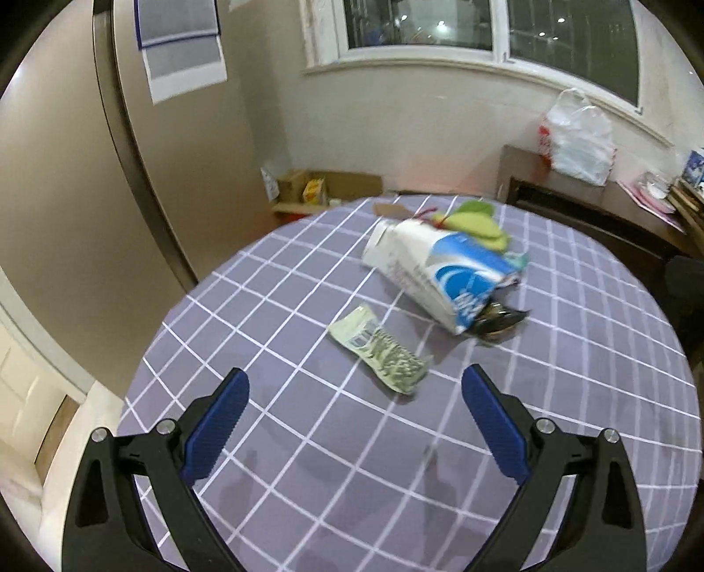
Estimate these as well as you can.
**Question:** The spot near (445, 273) to the dark foil wrapper near (500, 324), how far (inches)? Round it.
**Answer:** 2 inches

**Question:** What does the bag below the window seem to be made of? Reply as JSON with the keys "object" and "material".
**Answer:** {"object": "bag", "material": "thin plastic"}

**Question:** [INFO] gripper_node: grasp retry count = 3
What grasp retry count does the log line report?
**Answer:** The log line reports a grasp retry count of 3.

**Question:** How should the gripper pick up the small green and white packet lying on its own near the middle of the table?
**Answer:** Close the fingers gently across its narrow sides and lift slowly, so the packet isn't crushed.

**Question:** Does the gap between the lens and the checked tablecloth near (308, 462) exceed 3 inches?
**Answer:** yes

**Question:** what is distance between the spot near (381, 348) and the checked tablecloth near (308, 462)
Use inches. Round it.
**Answer:** 3 inches

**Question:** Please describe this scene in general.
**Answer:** A gripper with two dark fingers and blue pads reaches over a table with a grid pattern. A few packets and wrappers lie on the table, grouped mostly toward the far side. Behind it are a large metallic-looking door or appliance on the left, a window, and a dark piece of furniture with a bag on it.

